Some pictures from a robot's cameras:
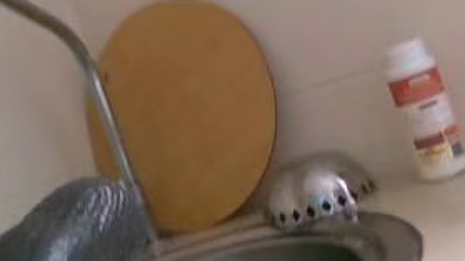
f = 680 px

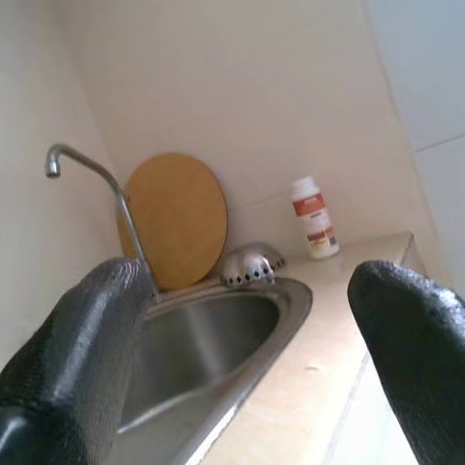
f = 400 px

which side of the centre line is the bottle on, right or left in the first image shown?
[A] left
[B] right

B

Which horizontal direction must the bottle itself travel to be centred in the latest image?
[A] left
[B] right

A

